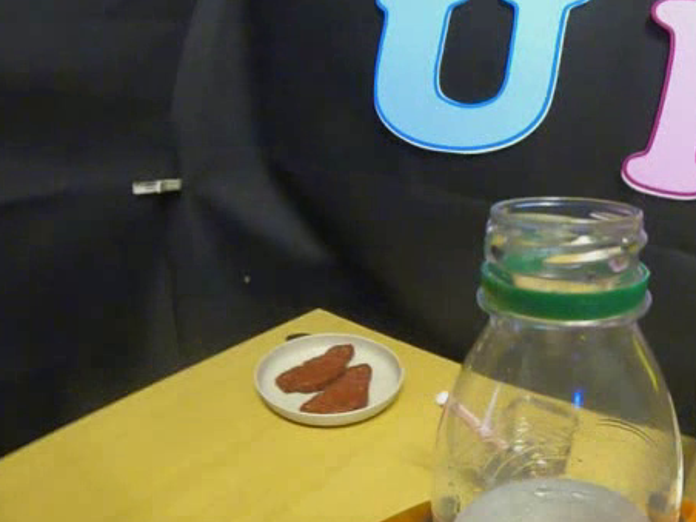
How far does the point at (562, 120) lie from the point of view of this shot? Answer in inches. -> 22.8
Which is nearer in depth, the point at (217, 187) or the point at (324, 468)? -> point at (324, 468)
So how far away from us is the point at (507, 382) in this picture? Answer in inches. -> 3.5
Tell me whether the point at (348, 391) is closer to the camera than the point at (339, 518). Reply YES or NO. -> NO
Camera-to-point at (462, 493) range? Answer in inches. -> 3.7
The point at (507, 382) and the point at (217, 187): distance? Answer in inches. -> 40.0
